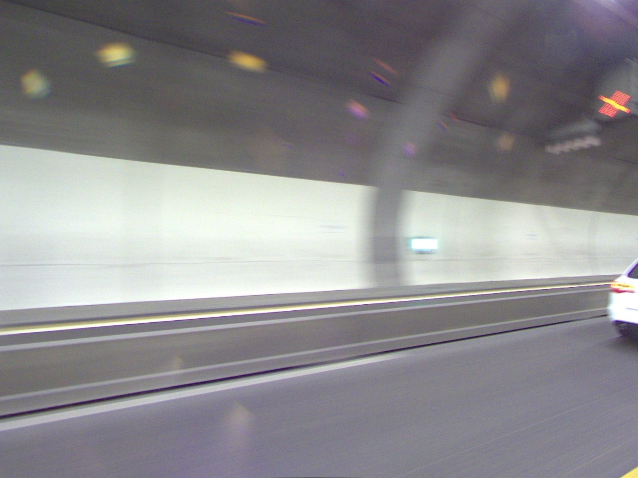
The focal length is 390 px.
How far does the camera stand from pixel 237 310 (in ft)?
26.0

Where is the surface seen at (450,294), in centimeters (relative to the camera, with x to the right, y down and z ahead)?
(367, 149, 1094)

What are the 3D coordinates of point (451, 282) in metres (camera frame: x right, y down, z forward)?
(4.55, 1.43, 13.53)

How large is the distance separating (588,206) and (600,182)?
4.01 feet

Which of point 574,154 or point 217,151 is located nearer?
point 217,151

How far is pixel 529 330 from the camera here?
675 cm

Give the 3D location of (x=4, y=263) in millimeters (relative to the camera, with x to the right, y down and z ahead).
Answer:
(-5964, 453, 7412)

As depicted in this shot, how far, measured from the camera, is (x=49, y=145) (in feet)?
24.9

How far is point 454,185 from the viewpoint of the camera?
1341cm

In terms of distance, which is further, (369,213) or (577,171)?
(577,171)

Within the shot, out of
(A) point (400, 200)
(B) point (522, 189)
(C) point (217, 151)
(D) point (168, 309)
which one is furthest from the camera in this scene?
(B) point (522, 189)

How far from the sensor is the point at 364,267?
1177cm

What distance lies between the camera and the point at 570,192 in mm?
17014

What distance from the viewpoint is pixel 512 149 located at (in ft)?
45.2

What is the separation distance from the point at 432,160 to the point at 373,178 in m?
2.17

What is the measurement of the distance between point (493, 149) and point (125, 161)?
11.3 meters

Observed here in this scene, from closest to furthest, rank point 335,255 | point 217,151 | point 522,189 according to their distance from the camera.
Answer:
point 217,151
point 335,255
point 522,189

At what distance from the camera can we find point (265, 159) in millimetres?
9812

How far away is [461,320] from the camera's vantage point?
6.13 m

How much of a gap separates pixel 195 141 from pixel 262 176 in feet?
6.04

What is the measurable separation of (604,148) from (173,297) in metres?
17.1

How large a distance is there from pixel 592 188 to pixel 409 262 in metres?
11.1

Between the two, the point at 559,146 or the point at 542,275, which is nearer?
the point at 559,146
